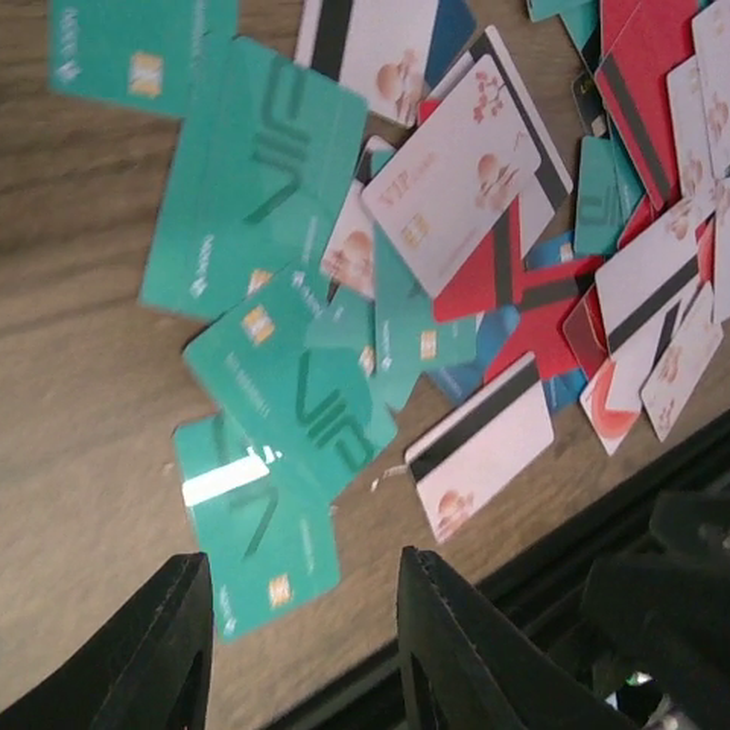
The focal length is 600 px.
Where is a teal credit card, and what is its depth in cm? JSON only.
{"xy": [260, 175], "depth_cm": 19.6}
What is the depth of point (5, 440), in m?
0.170
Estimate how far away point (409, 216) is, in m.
0.227
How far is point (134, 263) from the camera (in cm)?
18.1
